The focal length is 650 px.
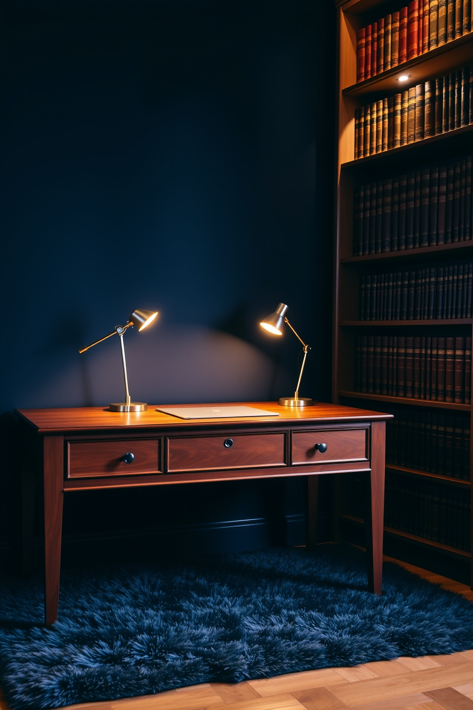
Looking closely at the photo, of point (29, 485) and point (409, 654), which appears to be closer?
point (409, 654)

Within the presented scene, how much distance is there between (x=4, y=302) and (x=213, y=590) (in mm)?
1419

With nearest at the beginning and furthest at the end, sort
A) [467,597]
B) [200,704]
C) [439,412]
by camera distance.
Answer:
[200,704] < [467,597] < [439,412]

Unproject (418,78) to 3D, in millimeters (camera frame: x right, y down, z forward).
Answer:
(818, -1242, 2906)

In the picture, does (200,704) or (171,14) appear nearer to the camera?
(200,704)

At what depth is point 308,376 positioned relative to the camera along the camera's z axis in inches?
129

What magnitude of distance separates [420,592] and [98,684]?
129 cm

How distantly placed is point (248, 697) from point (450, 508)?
1315mm

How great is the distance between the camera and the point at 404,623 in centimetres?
220

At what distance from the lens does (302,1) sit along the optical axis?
10.5ft

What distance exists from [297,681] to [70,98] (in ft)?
7.80

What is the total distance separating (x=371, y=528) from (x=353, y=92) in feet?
6.62

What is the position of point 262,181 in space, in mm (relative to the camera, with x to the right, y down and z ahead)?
(124, -841, 3145)

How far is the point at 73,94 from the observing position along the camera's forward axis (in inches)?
108

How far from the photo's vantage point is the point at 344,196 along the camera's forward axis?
10.4 feet

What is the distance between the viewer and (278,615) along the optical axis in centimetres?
222

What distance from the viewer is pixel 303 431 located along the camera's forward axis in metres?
2.41

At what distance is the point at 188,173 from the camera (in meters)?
2.98

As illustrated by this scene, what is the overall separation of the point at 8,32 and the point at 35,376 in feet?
4.60

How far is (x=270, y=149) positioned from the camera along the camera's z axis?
124 inches

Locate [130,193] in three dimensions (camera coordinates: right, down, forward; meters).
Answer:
(-0.47, -0.71, 2.87)

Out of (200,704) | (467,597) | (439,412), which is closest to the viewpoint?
(200,704)
